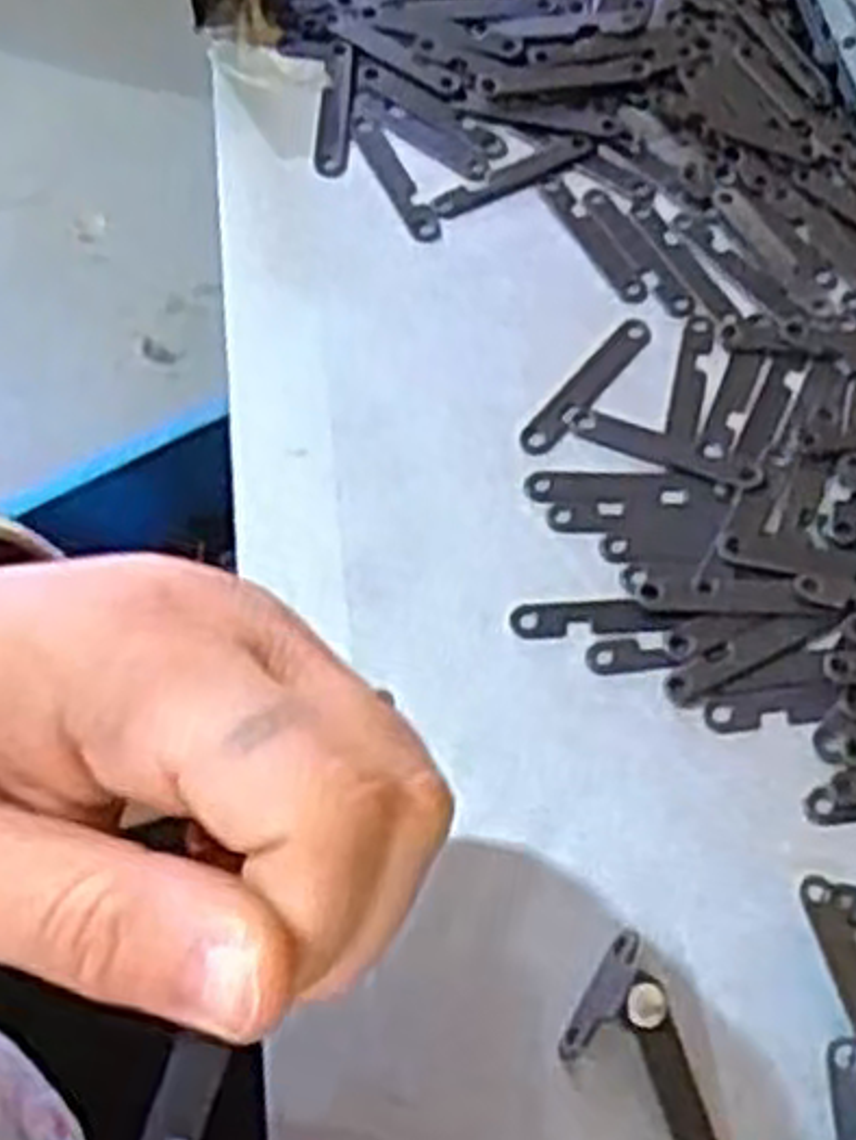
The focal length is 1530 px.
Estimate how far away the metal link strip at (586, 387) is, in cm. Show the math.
Edge pixels: (646, 323), (524, 452)
Real size ≈ 4.6 cm
Size in pixels = √((646 − 524)² + (452 − 323)²) = 178 px
Depth = focal length × real size ÷ size in pixels = 1530 × 4.6 ÷ 178 = 39.5 cm
